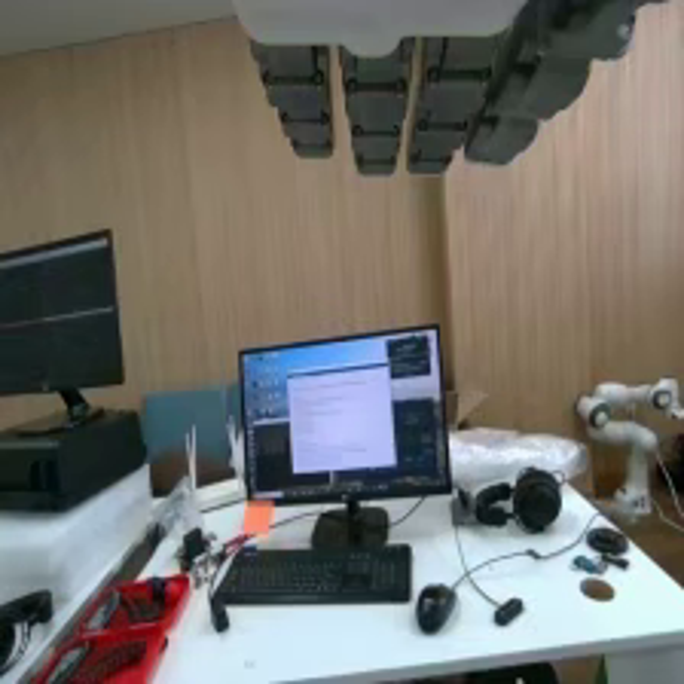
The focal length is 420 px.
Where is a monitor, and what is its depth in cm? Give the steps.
Pixel: (349, 422)
Opposite edges: (246, 448), (444, 430)
Span in pixels = sqrt((444 - 246)**2 + (448 - 430)**2) = 199 px
Physical span ~ 52.2 cm
Depth = focal length * physical span / span in pixels = 420 * 52.2 / 199 = 110.2 cm
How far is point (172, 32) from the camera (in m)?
2.75
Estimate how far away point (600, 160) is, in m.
2.64
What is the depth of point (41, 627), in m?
0.92
